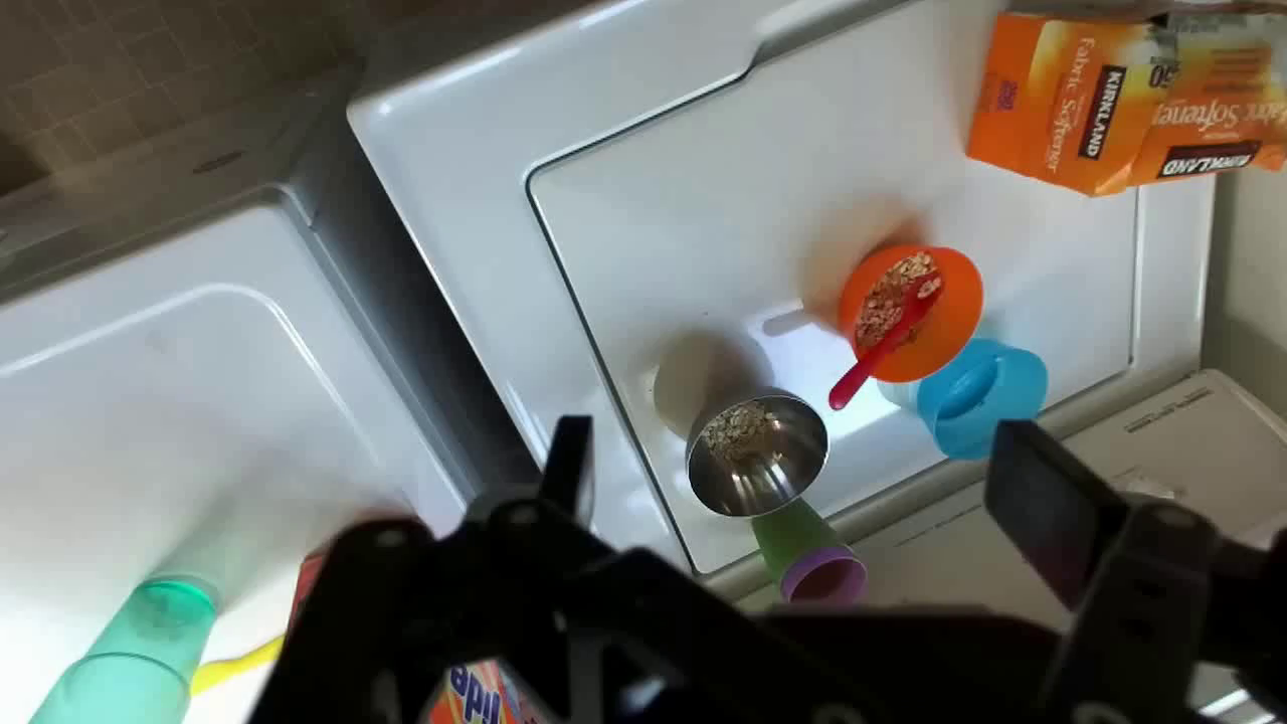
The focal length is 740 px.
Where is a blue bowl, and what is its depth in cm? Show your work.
Position in the image: (995, 402)
Edge pixels: (933, 436), (1033, 354)
Span in the image = sqrt((1033 - 933)^2 + (436 - 354)^2) = 129 px
Real span ≈ 11.6 cm
Distance = focal length * real span / span in the image = 740 * 11.6 / 129 = 66.5 cm
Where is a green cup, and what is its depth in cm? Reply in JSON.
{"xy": [789, 533], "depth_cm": 67.8}
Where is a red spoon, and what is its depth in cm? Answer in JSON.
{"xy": [885, 345], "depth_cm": 61.8}
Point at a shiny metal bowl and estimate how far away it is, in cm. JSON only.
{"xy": [769, 483], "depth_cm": 65.0}
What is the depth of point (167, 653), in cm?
53.5
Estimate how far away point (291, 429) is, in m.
0.548
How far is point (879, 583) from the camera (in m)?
0.741
